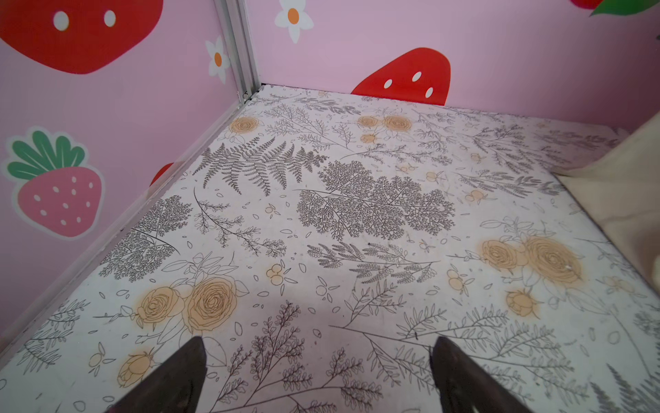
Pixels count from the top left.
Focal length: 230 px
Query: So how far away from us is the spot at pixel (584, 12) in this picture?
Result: Maybe 27.4 centimeters.
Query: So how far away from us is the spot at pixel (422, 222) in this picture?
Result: Maybe 22.0 centimeters.
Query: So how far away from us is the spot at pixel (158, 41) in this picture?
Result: Maybe 29.4 centimeters.
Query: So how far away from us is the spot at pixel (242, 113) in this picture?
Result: Maybe 36.1 centimeters.
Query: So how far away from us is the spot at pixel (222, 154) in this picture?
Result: Maybe 30.0 centimeters.
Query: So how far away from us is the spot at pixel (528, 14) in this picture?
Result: Maybe 28.4 centimeters.
